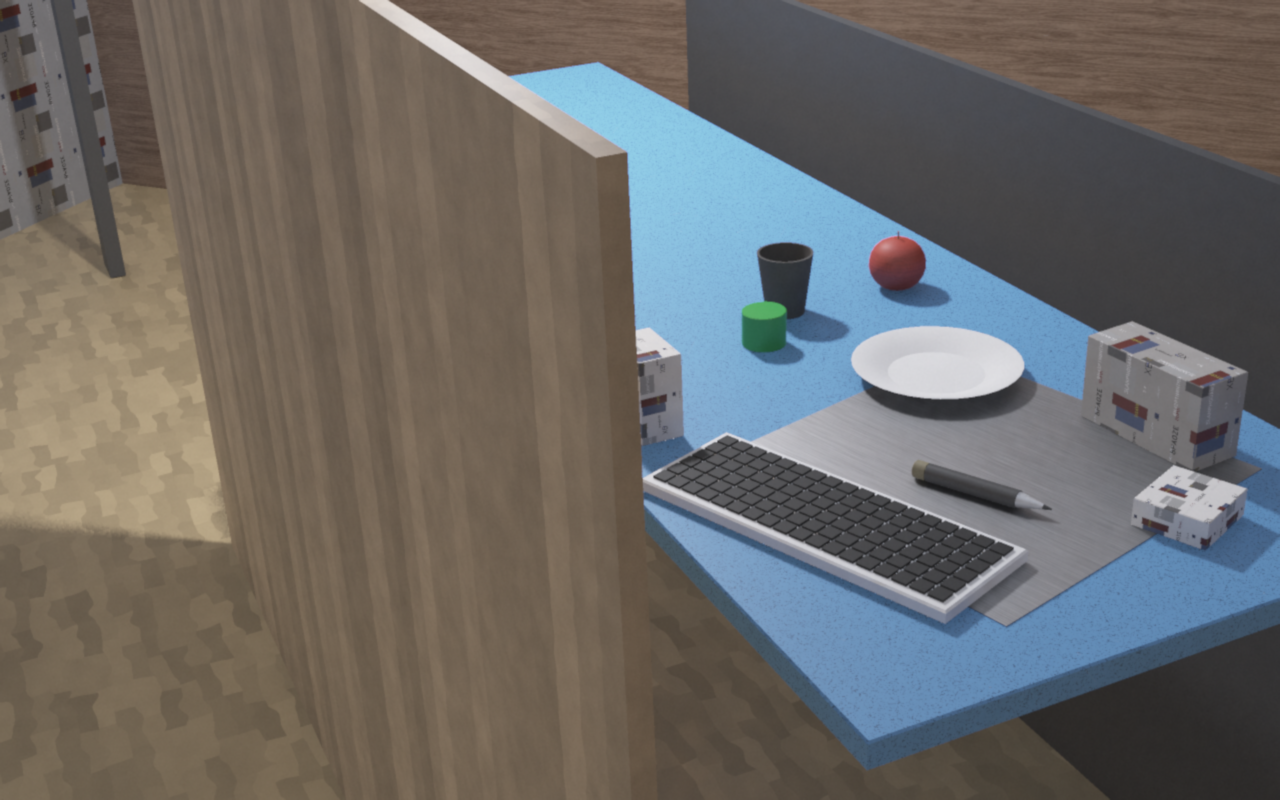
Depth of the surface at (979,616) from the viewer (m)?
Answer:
approx. 1.35 m
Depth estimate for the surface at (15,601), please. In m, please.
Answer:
approx. 3.02 m
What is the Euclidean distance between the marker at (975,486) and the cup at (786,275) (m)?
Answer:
approx. 0.47 m
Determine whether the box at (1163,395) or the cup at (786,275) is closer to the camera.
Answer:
the box
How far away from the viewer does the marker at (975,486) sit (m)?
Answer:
approx. 1.52 m
